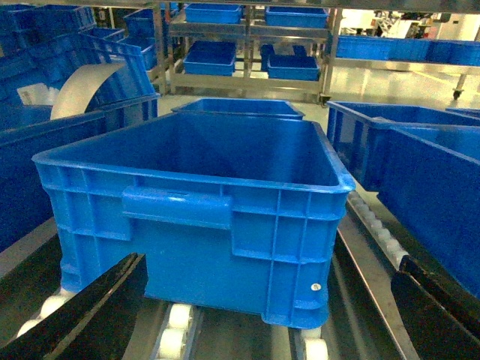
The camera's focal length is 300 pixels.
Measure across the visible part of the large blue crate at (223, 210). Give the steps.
Actual size ≈ 30.7 cm
Edges: (42, 181), (335, 229)
Size in pixels = sqrt((335 - 42)^2 + (229 - 181)^2) = 297 px
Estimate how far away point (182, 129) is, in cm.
71.9
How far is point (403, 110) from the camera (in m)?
1.08
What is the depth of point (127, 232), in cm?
32.1
